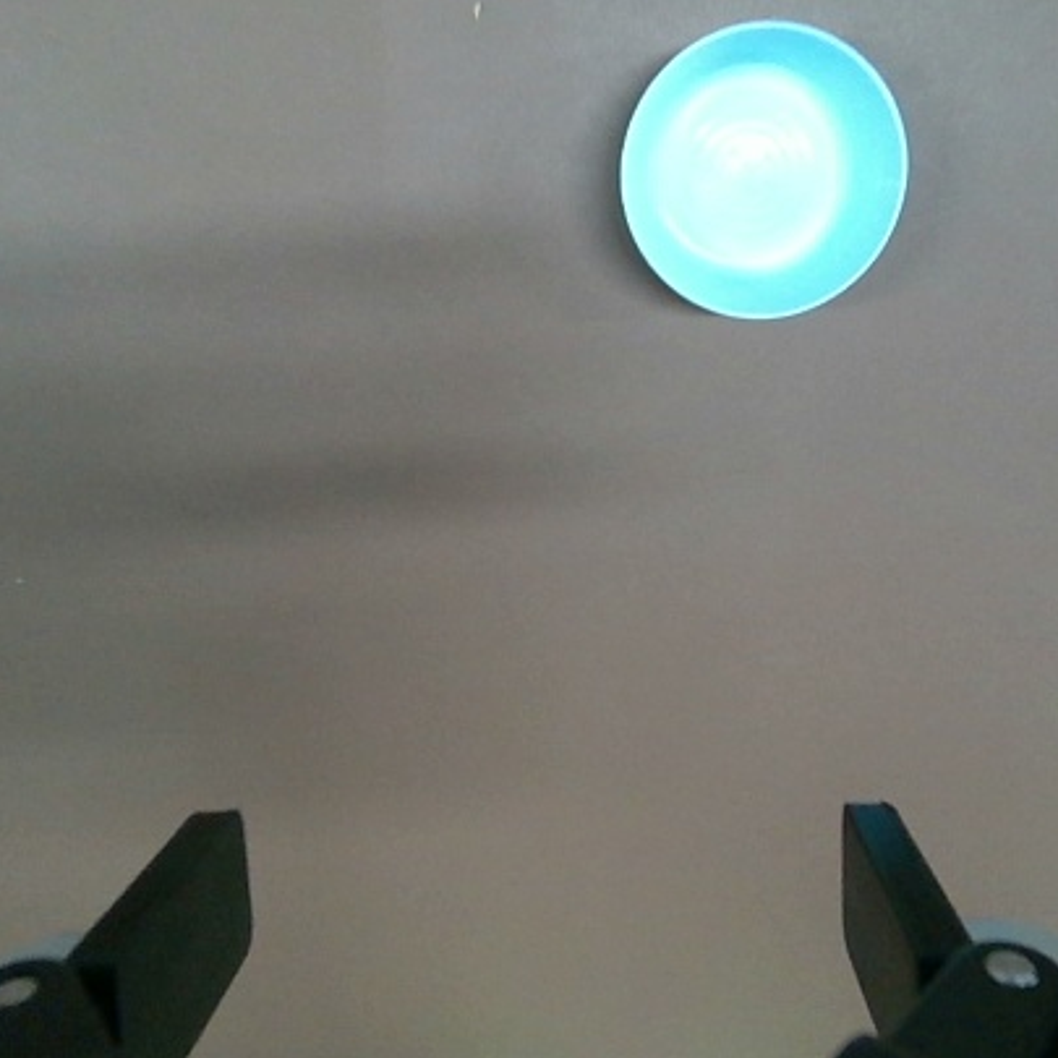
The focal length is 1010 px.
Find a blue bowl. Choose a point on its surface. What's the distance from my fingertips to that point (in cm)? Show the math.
Where the fingertips would meet: at (546, 824), depth ≈ 16.4 cm
Blue bowl: at (766, 144), depth ≈ 44.6 cm
Ahead = object depth - fingertip depth = 44.6 - 16.4 = 28.2 cm
Right of the fingertips ≈ 7.9 cm
Down from the fingertips ≈ -19.7 cm
Straight-line distance = √(ahead² + right² + down²) = √(28.2² + 7.9² + (-19.7)²) = 35.3 cm
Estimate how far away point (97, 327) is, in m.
0.469
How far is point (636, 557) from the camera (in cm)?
50.8
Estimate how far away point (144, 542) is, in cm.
49.9
